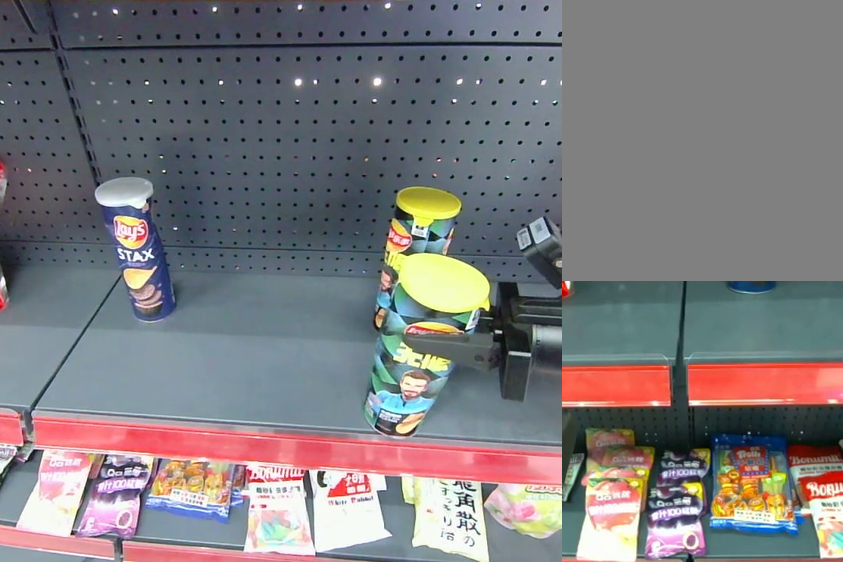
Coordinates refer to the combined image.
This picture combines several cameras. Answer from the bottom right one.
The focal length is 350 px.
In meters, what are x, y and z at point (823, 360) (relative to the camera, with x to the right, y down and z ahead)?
(0.115, -0.057, 0.344)

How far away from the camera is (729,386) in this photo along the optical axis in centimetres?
35.1

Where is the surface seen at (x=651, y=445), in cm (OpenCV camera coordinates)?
(-11.7, 5.7, 82.1)

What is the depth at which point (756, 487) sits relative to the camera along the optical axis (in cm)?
68.6

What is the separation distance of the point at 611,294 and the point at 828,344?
0.29 m

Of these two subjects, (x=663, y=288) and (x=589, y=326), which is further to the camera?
(x=663, y=288)

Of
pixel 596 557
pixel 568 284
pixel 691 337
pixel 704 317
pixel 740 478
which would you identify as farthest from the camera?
pixel 740 478

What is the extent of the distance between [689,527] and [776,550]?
160 mm

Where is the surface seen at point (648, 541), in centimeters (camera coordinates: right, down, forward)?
(-9.6, 21.6, 62.1)

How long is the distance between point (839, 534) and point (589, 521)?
459 millimetres

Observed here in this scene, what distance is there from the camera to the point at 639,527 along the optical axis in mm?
646

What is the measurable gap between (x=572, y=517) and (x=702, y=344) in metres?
0.48

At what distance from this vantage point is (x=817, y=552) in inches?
24.53

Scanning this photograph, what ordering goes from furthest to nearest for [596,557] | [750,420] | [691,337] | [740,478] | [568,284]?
[750,420] > [740,478] > [596,557] > [568,284] > [691,337]

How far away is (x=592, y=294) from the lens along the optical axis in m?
0.48

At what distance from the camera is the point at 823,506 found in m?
0.66

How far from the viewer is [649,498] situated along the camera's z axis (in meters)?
0.69

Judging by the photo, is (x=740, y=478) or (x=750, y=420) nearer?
(x=740, y=478)

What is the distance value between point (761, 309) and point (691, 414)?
1.223 ft

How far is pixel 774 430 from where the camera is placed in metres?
0.80

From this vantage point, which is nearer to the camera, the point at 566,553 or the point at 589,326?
the point at 589,326

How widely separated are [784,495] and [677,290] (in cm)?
41.6

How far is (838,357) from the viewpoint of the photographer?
1.132ft
